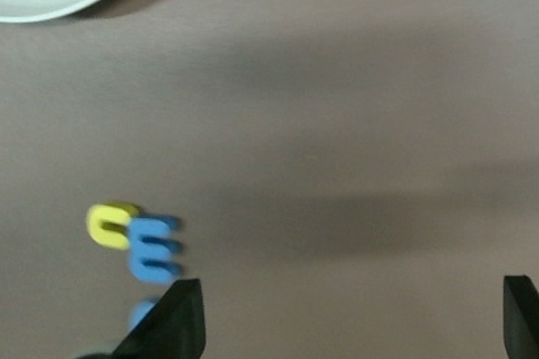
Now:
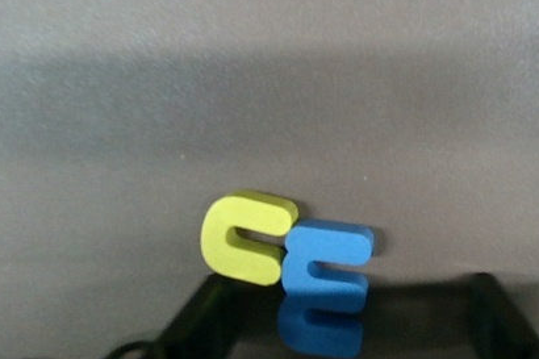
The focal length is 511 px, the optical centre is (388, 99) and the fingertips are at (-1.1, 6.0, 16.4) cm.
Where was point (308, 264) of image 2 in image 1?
[140, 238]
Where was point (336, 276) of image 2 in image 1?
[156, 242]
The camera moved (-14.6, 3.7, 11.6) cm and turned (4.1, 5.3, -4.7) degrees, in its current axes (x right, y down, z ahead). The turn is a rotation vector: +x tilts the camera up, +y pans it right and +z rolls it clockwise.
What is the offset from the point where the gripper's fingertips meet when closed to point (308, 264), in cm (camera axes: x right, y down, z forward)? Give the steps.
Match in image 1: (140, 238)
Lens distortion: small
With the camera's turn undone = (140, 238) rotated by (-4.1, -5.3, 4.7) degrees = (59, 262)
Parallax in x = 59 - 308 = -249 px
Pixels from centre = 59 - 388 = -329 px
Depth = (focal length · move right - pixels from centre · move ahead) / parallax = (511 · (-14.6) - (-329) · 11.6) / (-249) = (-7460.6 - (-3816.4)) / (-249) = -3644.2 / (-249) = 14.6 cm
Right of the camera = (x - centre x) · depth / focal length = (308 - 388) · 14.6 / 511 = -2.3 cm
Down from the camera = (y - centre y) · depth / focal length = (264 - 99) · 14.6 / 511 = 4.7 cm
Offset = (right, down, depth) - fingertips = (-2.3, 4.7, 14.6) - (-1.1, 6.0, 16.4) = (-1.2, -1.3, -1.8) cm
Between the fingers? maybe
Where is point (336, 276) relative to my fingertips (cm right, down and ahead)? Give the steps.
Match in image 1: (156, 242)
Lens distortion: small
With the camera's turn undone = (156, 242) rotated by (-4.1, -5.3, 4.7) degrees = (77, 267)
Parallax in x = 77 - 336 = -259 px
Pixels from centre = 77 - 388 = -311 px
Depth = (focal length · move right - pixels from centre · move ahead) / parallax = (511 · (-14.6) - (-311) · 11.6) / (-259) = (-7460.6 - (-3607.6)) / (-259) = -3853 / (-259) = 14.9 cm
Right of the camera = (x - centre x) · depth / focal length = (336 - 388) · 14.9 / 511 = -1.5 cm
Down from the camera = (y - centre y) · depth / focal length = (276 - 99) · 14.9 / 511 = 5.2 cm
Offset = (right, down, depth) - fingertips = (-1.5, 5.2, 14.9) - (-1.1, 6.0, 16.4) = (-0.4, -0.8, -1.5) cm
Between the fingers? yes
